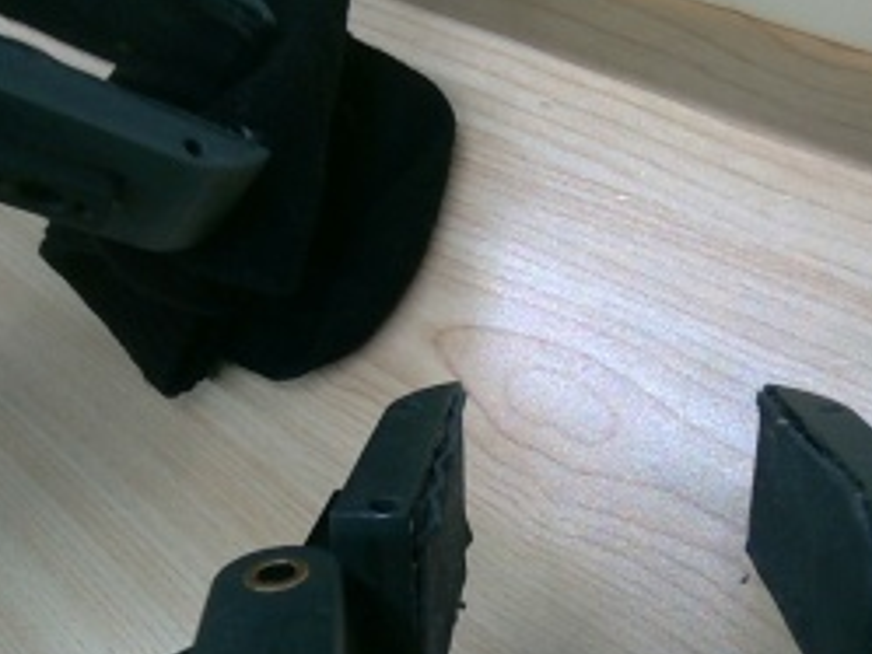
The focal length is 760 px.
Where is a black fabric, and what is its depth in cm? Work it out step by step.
Location: (337, 239)
Edges: (105, 320), (408, 71)
Span in pixels = sqrt((408 - 105)^2 + (320 - 71)^2) = 392 px
True span ≈ 9.0 cm
Depth = focal length * true span / span in pixels = 760 * 9.0 / 392 = 17.4 cm
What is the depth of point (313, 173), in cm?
14.4
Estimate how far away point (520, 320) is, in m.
0.159
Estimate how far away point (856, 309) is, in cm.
14.1
